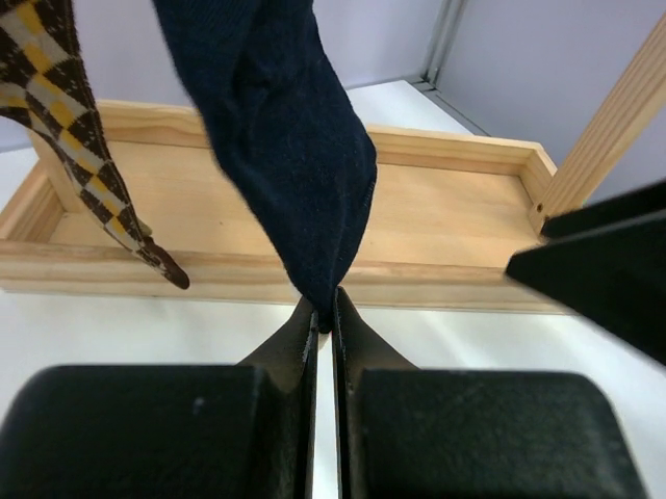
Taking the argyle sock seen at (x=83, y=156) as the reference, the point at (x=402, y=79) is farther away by 52.8 centimetres.
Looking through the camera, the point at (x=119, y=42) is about 46.5 centimetres away.
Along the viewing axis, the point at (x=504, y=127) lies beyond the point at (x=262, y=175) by 59.1 centimetres.
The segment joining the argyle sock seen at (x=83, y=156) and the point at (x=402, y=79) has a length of 64.6 centimetres.
